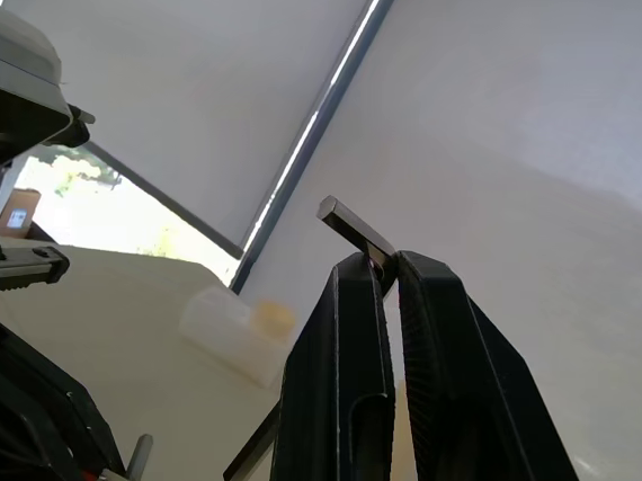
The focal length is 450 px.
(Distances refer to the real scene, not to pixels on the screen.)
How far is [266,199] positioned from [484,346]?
3.154 feet

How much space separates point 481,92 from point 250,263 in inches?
22.95

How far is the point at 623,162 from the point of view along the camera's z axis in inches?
27.73

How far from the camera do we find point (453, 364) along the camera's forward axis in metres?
0.06

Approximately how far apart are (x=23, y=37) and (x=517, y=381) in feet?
0.44

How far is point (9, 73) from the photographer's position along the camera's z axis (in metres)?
0.10

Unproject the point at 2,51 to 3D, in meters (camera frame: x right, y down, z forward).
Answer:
(-0.075, -0.045, 0.104)

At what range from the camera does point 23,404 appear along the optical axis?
97 mm

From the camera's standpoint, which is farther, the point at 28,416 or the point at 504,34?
the point at 504,34

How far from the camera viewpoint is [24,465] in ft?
0.30

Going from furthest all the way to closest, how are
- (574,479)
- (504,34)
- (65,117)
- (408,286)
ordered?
1. (504,34)
2. (65,117)
3. (408,286)
4. (574,479)

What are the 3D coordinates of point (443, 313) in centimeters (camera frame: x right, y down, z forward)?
(1.9, 1.2, 7.1)

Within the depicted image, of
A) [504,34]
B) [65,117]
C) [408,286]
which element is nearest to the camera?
[408,286]

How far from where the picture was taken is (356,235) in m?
0.10

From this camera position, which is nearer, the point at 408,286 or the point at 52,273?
the point at 408,286

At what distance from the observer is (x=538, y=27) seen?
0.79 m

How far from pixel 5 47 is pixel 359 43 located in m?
0.89

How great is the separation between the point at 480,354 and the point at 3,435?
0.10 m

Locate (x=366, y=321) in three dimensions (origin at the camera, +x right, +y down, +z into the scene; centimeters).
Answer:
(0.7, 1.3, 6.9)

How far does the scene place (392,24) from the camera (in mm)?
896

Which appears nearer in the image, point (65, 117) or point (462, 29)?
point (65, 117)

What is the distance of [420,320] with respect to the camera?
7.3cm

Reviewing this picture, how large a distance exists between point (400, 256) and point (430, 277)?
0.02m
